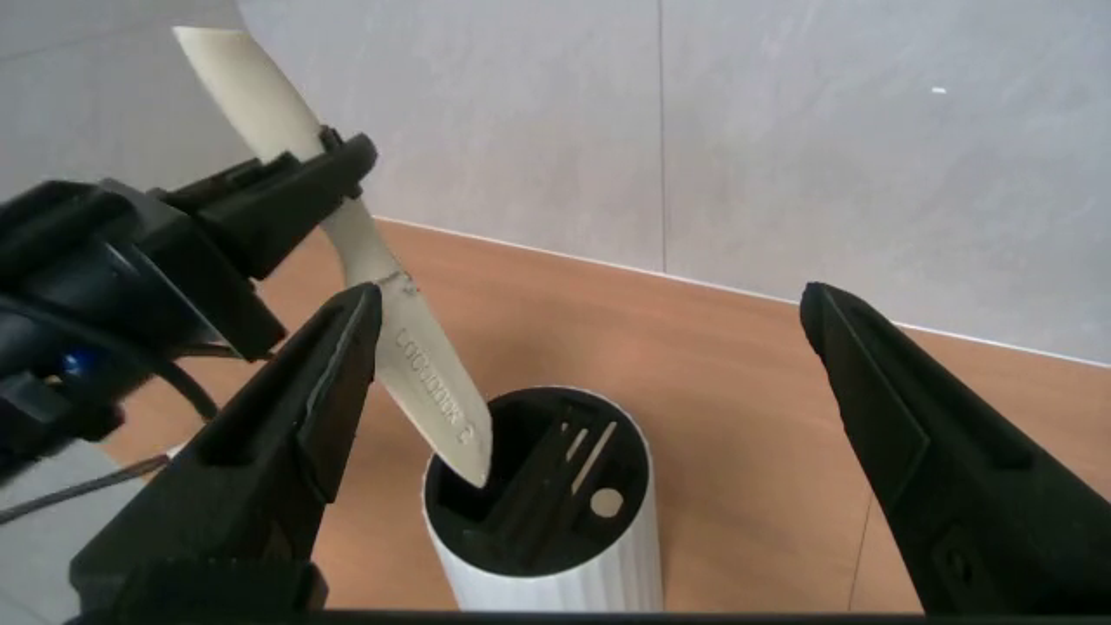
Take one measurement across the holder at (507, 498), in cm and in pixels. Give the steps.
Actual size ≈ 14.6 cm
Edge pixels: (422, 498), (655, 498)
Size in the image = 655 - 422 = 233 px
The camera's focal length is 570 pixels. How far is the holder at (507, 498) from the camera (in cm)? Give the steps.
Distance from the camera = focal length × actual size / size in the image = 570 × 14.6 / 233 = 35.7 cm
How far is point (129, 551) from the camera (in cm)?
6.3
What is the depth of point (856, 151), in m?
0.61
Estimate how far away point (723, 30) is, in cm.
61.4
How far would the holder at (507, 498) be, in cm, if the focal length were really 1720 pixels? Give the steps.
Distance from the camera = focal length × actual size / size in the image = 1720 × 14.6 / 233 = 107.8 cm
